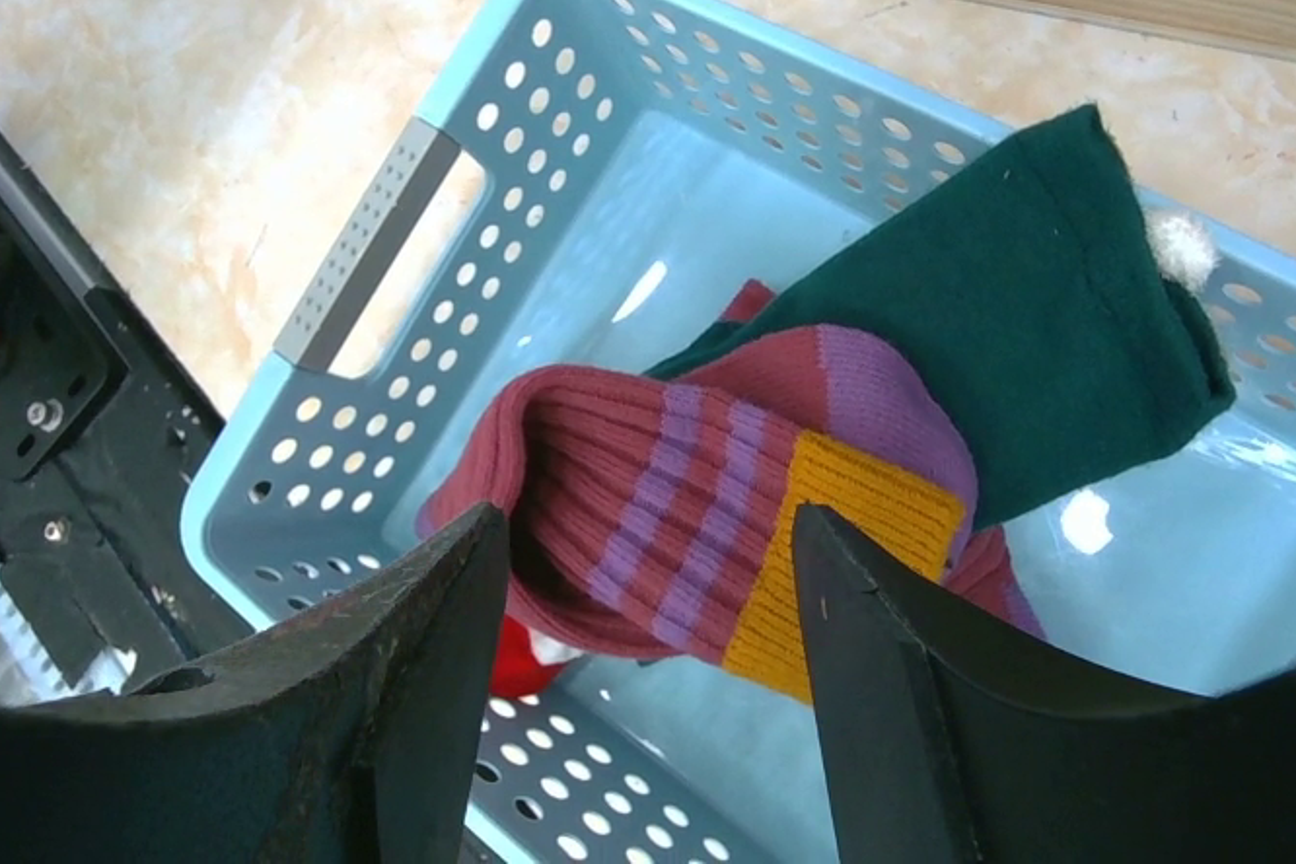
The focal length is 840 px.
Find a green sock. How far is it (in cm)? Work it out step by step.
Position in the image: (1005, 281)
Edges: (868, 234), (1040, 505)
Size in pixels = √((1040 - 868)² + (505 - 234)²) = 321 px
Real size ≈ 7.9 cm
Depth = focal length × real size / size in pixels = 840 × 7.9 / 321 = 20.7 cm
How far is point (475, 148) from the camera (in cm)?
25.2
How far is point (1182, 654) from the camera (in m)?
0.24
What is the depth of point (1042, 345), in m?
0.20
